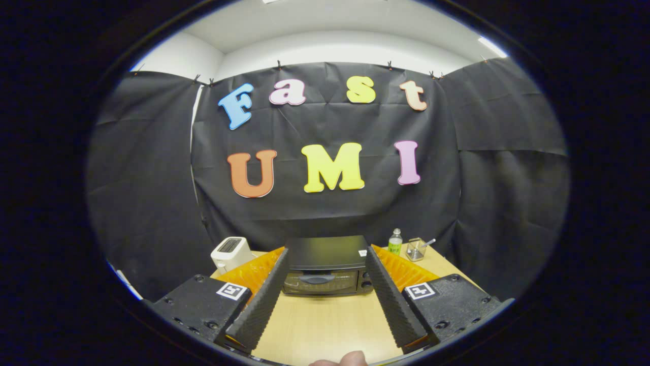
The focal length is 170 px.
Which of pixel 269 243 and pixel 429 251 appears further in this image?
pixel 269 243

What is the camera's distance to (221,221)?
0.90 m

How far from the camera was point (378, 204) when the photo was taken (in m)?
0.95

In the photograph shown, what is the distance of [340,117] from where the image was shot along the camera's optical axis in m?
0.94

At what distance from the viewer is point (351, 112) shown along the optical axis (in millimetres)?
936

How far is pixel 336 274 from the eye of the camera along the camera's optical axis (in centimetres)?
43.8

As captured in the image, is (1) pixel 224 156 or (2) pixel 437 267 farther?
(1) pixel 224 156

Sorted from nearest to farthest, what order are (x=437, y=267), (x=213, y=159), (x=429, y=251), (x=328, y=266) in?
(x=328, y=266), (x=437, y=267), (x=429, y=251), (x=213, y=159)

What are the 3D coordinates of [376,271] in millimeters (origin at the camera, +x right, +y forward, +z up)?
(36, 111, -73)

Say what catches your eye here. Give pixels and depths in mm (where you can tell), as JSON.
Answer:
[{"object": "pale wooden table", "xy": [325, 325]}, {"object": "clear cup", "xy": [415, 249]}, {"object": "toaster oven", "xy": [327, 267], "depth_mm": 447}, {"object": "white toaster", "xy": [231, 252], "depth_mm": 543}, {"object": "small green-labelled bottle", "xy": [395, 241], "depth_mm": 633}]

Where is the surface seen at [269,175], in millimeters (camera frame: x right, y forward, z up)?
(-347, 921, 97)

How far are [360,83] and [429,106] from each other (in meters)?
0.54

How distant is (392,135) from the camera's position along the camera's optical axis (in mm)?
955

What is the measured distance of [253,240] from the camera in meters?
0.91

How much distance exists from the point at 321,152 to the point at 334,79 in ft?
2.06

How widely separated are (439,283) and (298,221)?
2.989ft

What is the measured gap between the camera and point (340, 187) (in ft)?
3.15

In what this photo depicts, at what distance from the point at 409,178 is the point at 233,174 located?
3.582 ft
